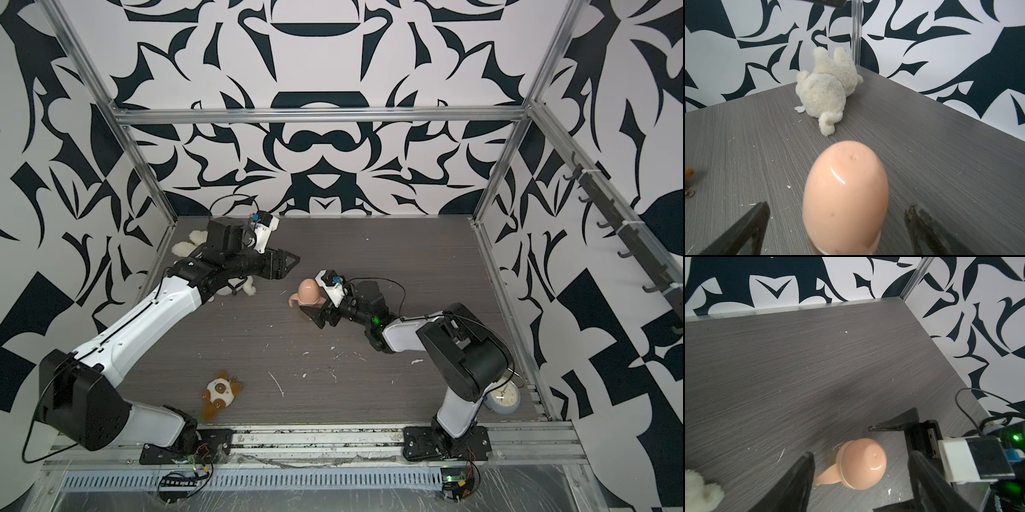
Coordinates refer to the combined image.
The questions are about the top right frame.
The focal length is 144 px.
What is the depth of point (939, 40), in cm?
40.5
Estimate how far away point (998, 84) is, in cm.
33.3
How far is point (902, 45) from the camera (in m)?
0.500
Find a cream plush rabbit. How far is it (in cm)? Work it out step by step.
Location: (825, 95)
Opposite edges: (799, 71), (846, 98)
Apparent span = √((846 - 799)² + (98 - 71)²) = 54 px
Physical span ≈ 12.8 cm
Distance from the camera = focal length · physical span / apparent span = 144 · 12.8 / 54 = 34.1 cm
